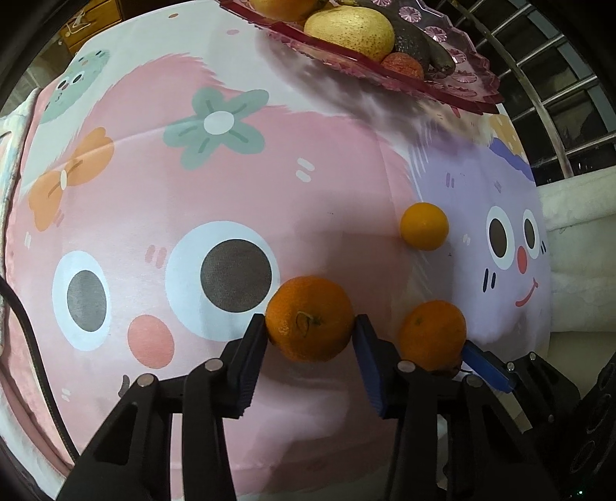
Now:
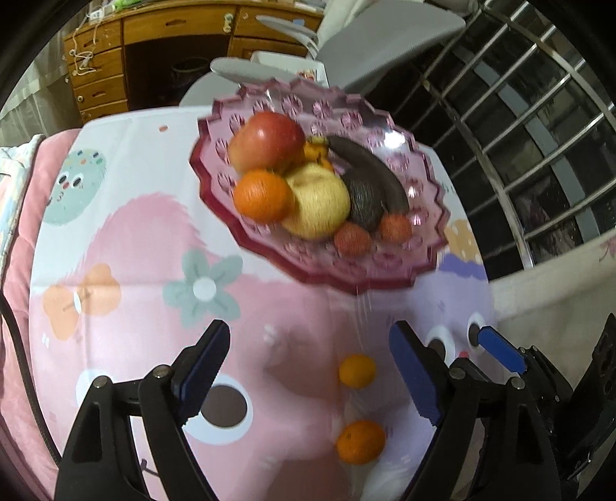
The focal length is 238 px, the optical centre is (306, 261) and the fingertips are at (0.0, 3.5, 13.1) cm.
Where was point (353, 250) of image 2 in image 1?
[404, 72]
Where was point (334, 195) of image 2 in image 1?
[376, 15]
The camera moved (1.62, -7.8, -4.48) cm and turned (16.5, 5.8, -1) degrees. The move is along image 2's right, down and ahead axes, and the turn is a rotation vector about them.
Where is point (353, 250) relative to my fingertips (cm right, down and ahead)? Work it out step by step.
Match in image 1: (404, 72)
Lens distortion: too large to triangulate
Estimated depth ~ 19.3 cm
Right of the camera = (x - centre x) * depth / focal length = (353 - 306) * 19.3 / 238 = 3.8 cm
Down from the camera = (y - centre y) * depth / focal length = (250 - 261) * 19.3 / 238 = -0.9 cm
Offset = (right, down, depth) - fingertips = (3.8, -0.9, 19.3) - (0.0, 3.5, 13.1) = (3.8, -4.4, 6.2) cm
Would closing now pinch that exact spot? no
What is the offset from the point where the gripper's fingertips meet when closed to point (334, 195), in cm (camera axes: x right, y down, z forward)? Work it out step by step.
Match in image 1: (376, 15)
Lens distortion: too large to triangulate
Estimated depth ~ 18.0 cm
Right of the camera = (x - centre x) * depth / focal length = (334 - 306) * 18.0 / 238 = 2.1 cm
Down from the camera = (y - centre y) * depth / focal length = (195 - 261) * 18.0 / 238 = -5.0 cm
Offset = (right, down, depth) - fingertips = (2.1, -5.0, 18.0) - (0.0, 3.5, 13.1) = (2.1, -8.5, 4.9) cm
Would closing now pinch that exact spot? no
